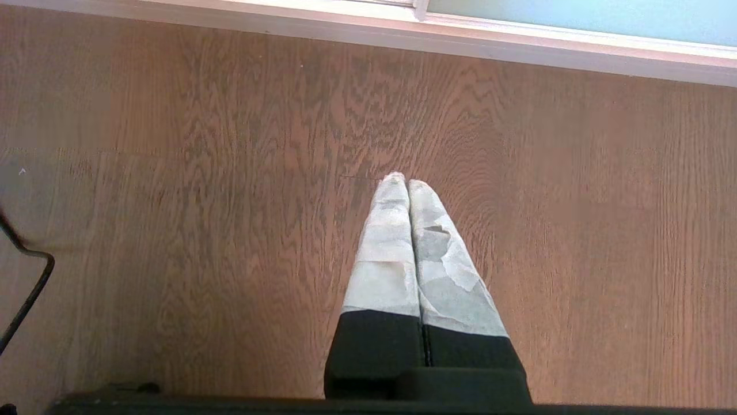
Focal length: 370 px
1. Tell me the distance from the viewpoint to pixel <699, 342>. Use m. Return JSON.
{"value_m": 0.619}
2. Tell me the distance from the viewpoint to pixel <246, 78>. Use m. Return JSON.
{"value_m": 0.614}
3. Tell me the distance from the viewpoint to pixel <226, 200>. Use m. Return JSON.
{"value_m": 0.606}
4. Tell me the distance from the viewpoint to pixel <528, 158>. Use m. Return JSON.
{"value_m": 0.616}
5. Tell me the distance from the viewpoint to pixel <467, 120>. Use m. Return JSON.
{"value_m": 0.616}
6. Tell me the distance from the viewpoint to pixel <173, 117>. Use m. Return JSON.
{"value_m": 0.609}
